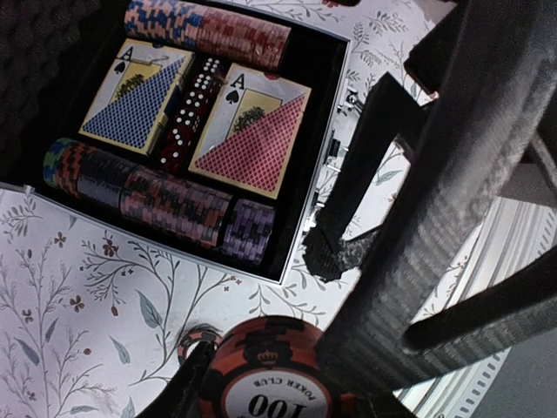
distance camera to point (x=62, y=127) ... 176 mm.
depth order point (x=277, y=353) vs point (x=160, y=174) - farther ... Point (x=160, y=174).
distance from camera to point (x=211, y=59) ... 211 mm.
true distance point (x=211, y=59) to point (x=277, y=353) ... 217 mm.
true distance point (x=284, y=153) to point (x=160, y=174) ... 85 mm.
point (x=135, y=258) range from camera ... 208 mm.
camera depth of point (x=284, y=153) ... 205 mm.
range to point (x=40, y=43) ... 138 mm.
